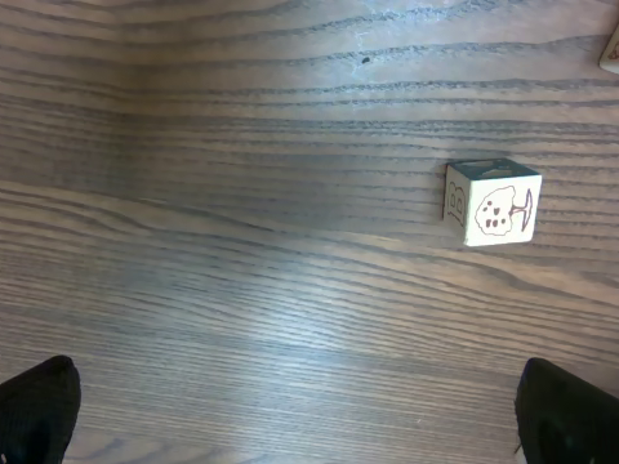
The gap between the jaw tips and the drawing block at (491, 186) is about 0.125 meters.
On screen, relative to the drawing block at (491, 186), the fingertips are lower.
